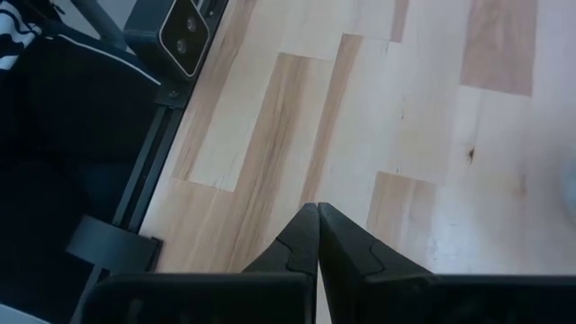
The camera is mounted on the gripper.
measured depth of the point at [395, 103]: 20.2 cm
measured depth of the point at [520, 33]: 20.9 cm
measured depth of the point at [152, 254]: 18.3 cm
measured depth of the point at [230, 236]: 18.6 cm
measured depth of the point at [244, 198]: 19.2 cm
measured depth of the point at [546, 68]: 19.9 cm
